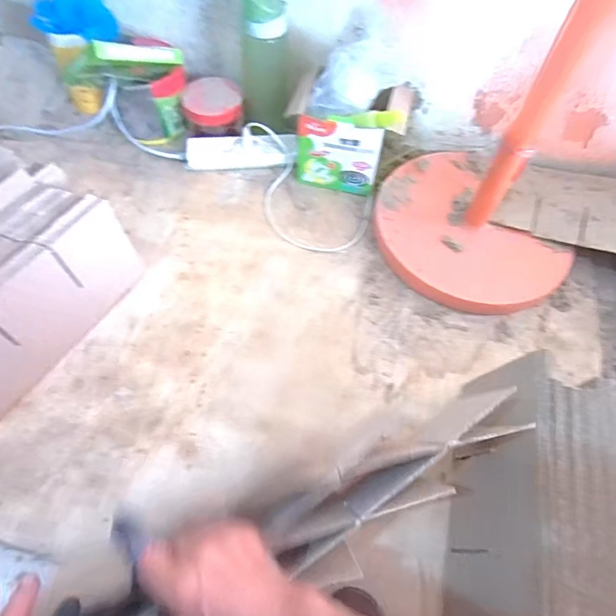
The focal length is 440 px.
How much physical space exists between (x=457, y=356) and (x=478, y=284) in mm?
129

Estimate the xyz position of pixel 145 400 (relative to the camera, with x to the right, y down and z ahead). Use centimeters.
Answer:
(-20.6, 11.8, 56.1)

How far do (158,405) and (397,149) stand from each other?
24.30 inches

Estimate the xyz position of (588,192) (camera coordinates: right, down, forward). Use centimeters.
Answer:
(48.2, -19.9, 75.9)

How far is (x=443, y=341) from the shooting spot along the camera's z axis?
639 mm

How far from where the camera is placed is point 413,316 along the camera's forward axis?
65.9 centimetres

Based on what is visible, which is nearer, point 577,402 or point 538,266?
point 577,402

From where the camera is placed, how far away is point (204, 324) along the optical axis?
0.627m

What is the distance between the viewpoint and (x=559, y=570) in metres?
0.372

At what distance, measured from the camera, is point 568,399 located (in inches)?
17.93

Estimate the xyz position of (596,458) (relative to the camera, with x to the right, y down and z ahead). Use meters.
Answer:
(0.271, 0.142, 0.417)

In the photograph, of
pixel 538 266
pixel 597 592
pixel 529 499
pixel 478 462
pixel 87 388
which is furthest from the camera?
pixel 538 266

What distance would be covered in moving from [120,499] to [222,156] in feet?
1.857

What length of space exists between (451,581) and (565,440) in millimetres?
190

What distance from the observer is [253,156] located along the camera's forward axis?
791 millimetres

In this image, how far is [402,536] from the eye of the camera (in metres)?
0.500

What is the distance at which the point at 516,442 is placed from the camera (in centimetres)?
46.1

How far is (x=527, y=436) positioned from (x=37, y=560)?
53.8 cm

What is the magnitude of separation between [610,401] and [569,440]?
0.072 metres

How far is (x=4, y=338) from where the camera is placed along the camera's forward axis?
0.512 meters

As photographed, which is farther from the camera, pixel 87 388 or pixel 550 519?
pixel 87 388

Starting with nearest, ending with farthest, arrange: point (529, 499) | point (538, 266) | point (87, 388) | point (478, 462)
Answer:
1. point (529, 499)
2. point (478, 462)
3. point (87, 388)
4. point (538, 266)

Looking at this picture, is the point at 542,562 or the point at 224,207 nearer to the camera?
the point at 542,562
